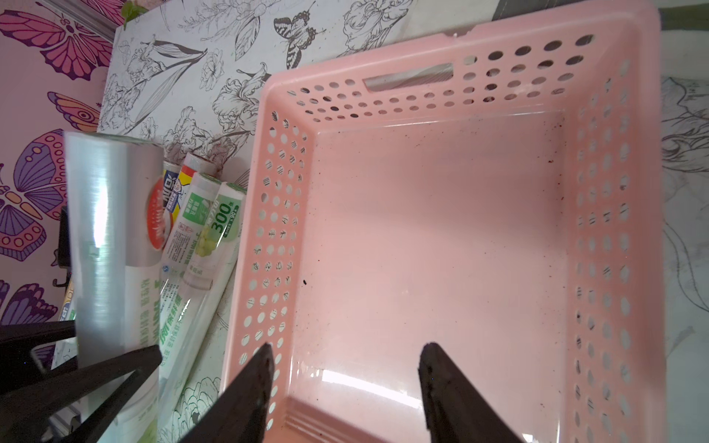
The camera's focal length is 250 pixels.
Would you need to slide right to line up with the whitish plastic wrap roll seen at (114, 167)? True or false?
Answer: False.
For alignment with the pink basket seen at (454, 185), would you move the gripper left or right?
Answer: right
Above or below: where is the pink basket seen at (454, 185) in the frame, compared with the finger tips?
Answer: Above.
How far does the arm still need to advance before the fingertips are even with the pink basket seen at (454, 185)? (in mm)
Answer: 148
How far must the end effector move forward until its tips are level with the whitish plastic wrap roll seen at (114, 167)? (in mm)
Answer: 75
